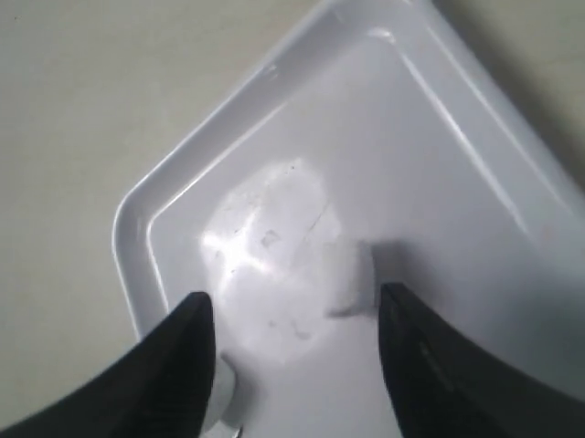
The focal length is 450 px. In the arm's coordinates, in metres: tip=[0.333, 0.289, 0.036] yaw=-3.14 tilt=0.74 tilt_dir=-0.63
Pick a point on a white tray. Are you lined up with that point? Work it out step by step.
White tray: pixel (370, 132)
Where the gripper would land if it went straight down: (372, 303)
Offset right in the picture ~ -0.004 m
Offset up in the picture ~ 0.062 m
Picture right, in the arm's axes = (cos(yaw), sin(yaw)) = (cos(-3.14), sin(-3.14)) = (-1.000, -0.002)
Picture up, in the arm's axes = (-sin(yaw), cos(yaw)) = (0.002, -1.000)
Move = offset right * picture right + offset up * picture up = -0.004 * (-1.000, -0.002) + 0.062 * (0.002, -1.000) = (0.004, -0.062) m
Target = tip + move = (0.333, 0.289) + (0.004, -0.062) = (0.337, 0.227) m
Length of the move = sqrt(0.004**2 + (-0.062)**2) = 0.062 m
Lined up (within 0.02 m)? 0.062 >= 0.02, so no
